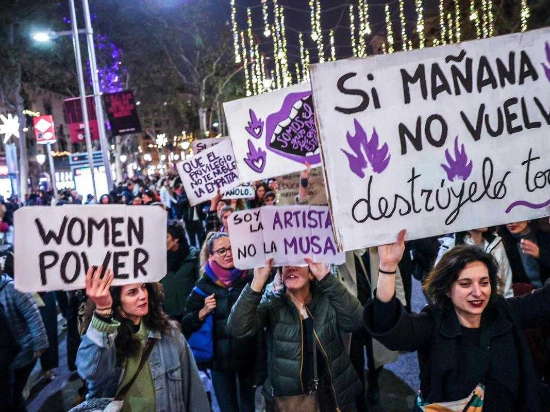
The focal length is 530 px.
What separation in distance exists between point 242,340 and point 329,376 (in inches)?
32.8

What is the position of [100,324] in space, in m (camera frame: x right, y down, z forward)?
(-0.88, 0.60, 2.69)

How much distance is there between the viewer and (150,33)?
30.1m

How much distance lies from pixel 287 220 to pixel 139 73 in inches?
1347

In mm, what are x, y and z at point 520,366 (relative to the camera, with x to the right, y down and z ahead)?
(1255, 824, 2682)

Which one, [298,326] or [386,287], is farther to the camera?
[298,326]

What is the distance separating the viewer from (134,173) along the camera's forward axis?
74.1 m

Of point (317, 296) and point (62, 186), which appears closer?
point (317, 296)

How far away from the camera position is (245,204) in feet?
39.6

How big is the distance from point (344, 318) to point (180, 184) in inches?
597

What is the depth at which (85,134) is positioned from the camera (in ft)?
70.9

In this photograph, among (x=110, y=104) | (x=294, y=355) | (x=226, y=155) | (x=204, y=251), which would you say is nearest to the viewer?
(x=294, y=355)

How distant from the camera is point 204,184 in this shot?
780 cm

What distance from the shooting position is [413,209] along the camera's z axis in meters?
2.68

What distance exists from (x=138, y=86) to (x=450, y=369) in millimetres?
37231

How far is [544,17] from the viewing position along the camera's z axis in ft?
66.7

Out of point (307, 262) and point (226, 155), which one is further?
point (226, 155)

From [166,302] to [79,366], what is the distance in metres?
2.55

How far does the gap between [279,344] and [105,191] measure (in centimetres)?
2352

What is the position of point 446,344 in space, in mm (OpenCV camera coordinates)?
(885, 716, 2709)

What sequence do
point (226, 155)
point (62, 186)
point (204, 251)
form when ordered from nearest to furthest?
point (204, 251), point (226, 155), point (62, 186)

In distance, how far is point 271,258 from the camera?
3.69 metres

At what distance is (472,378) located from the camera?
2627 millimetres
